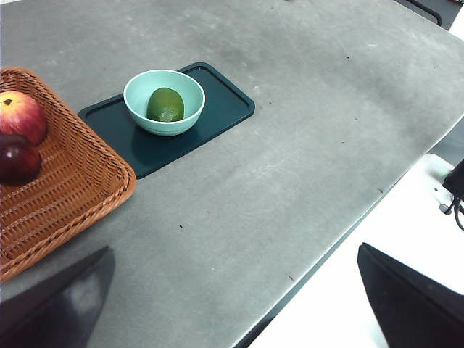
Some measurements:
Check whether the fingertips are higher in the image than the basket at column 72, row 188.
No.
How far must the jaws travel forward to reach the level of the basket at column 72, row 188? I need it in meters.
Approx. 0.302 meters.
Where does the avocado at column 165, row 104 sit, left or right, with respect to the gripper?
The answer is left.
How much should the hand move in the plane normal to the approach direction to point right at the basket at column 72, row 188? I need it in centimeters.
It's 22.1 centimeters left and 10.2 centimeters down.
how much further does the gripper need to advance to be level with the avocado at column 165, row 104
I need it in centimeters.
Estimated 41.1 centimeters.
